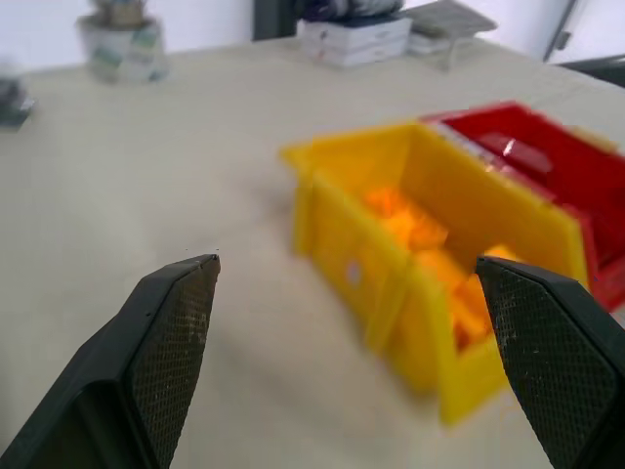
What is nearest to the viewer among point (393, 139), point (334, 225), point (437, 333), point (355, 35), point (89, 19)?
point (437, 333)

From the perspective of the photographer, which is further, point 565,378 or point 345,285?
point 345,285

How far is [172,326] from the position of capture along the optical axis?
72mm

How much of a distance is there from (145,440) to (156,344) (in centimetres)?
1.5

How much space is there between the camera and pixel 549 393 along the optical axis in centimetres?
7.1

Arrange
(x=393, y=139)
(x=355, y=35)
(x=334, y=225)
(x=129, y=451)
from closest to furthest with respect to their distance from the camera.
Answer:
(x=129, y=451) → (x=334, y=225) → (x=393, y=139) → (x=355, y=35)

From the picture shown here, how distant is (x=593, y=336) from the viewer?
62 mm

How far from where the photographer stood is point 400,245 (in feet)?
0.59

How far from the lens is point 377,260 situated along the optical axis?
0.19 meters

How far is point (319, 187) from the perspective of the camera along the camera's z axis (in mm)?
222

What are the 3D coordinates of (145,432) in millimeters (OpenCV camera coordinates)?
(-27, 32, 61)

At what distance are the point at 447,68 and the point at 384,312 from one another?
0.57 metres

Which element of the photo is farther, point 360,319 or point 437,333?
point 360,319

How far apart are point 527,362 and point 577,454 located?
1.8 cm

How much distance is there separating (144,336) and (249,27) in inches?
27.28

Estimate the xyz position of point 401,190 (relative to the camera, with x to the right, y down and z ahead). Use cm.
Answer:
(7.1, -3.7, 31.4)

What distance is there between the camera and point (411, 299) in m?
0.18

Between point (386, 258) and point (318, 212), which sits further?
point (318, 212)

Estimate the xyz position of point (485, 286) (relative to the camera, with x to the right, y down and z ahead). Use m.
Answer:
(0.045, 0.013, 0.100)

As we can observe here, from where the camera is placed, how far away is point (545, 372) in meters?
0.07

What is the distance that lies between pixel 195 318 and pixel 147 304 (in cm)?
1.7

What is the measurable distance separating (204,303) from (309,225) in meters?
0.16

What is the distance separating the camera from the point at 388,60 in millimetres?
647
